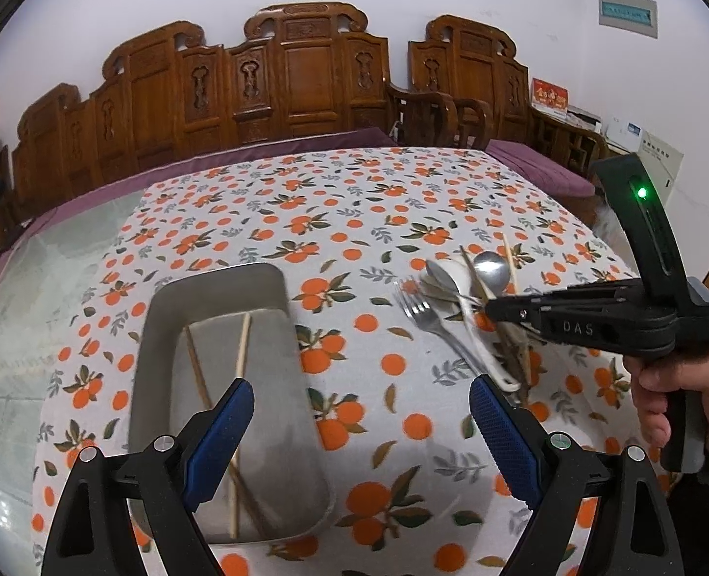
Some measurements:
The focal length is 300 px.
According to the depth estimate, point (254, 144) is 1099 mm from the camera.
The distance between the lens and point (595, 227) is 1285 mm.
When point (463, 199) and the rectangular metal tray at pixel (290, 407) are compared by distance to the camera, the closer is the rectangular metal tray at pixel (290, 407).
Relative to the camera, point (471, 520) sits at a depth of 143 mm.
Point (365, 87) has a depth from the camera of 1097 mm.
